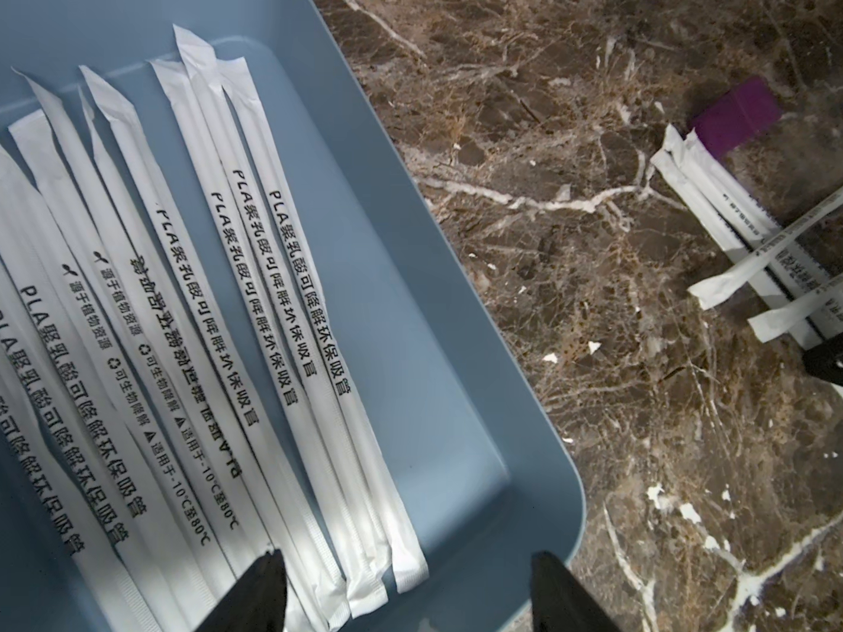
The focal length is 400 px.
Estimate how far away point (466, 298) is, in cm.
16.0
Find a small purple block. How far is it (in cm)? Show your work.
Location: (746, 112)
Edge pixels: (722, 97), (752, 137)
Span in pixels = √((752 - 722)² + (137 - 97)²) = 50 px
Physical span ≈ 2.9 cm
Depth = focal length · physical span / span in pixels = 400 · 2.9 / 50 = 23.2 cm
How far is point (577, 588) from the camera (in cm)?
7.9
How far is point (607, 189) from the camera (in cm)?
23.6
